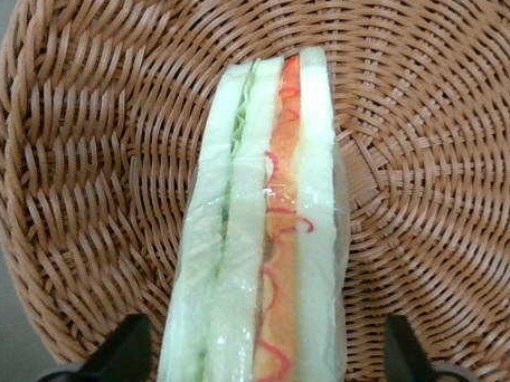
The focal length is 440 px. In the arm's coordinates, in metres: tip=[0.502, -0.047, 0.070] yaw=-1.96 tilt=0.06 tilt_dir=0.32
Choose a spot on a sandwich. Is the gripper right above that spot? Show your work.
Sandwich: pixel (265, 292)
Where the gripper would land: (270, 325)
Error right in the image ≈ 0.002 m
Error up in the image ≈ 0.027 m
Image right, in the arm's axes = (cos(yaw), sin(yaw)) = (cos(-1.96), sin(-1.96)) = (-0.379, -0.925)
Image up, in the arm's axes = (-sin(yaw), cos(yaw)) = (0.925, -0.379)
Move = error right · image right + error up · image up = 0.002 · (-0.379, -0.925) + 0.027 · (0.925, -0.379) = (0.024, -0.012) m
Target = tip + move = (0.502, -0.047) + (0.024, -0.012) = (0.526, -0.059) m
Distance to move = √(0.024² + (-0.012)²) = 0.027 m
Lined up (within 0.02 m)? 0.027 ≥ 0.02, so no
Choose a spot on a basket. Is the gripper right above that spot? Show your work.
Basket: pixel (477, 137)
Where the gripper would land: (270, 325)
Error right in the image ≈ 0.094 m
Error up in the image ≈ 0.070 m
Image right, in the arm's axes = (cos(yaw), sin(yaw)) = (cos(-1.96), sin(-1.96)) = (-0.379, -0.925)
Image up, in the arm's axes = (-sin(yaw), cos(yaw)) = (0.925, -0.379)
Move = error right · image right + error up · image up = 0.094 · (-0.379, -0.925) + 0.070 · (0.925, -0.379) = (0.029, -0.113) m
Target = tip + move = (0.502, -0.047) + (0.029, -0.113) = (0.531, -0.160) m
Distance to move = √(0.029² + (-0.113)²) = 0.117 m
Lined up (within 0.02 m)? 0.117 ≥ 0.02, so no
